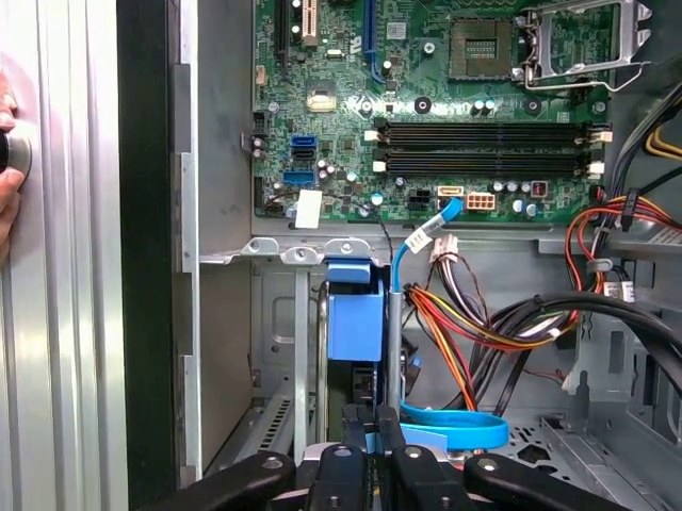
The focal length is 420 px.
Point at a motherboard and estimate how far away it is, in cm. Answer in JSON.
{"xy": [394, 106], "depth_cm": 29.3}
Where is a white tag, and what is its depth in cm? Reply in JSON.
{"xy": [309, 197], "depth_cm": 24.4}
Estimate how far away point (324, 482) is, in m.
0.096
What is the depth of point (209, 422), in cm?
22.5
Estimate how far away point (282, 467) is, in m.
0.105
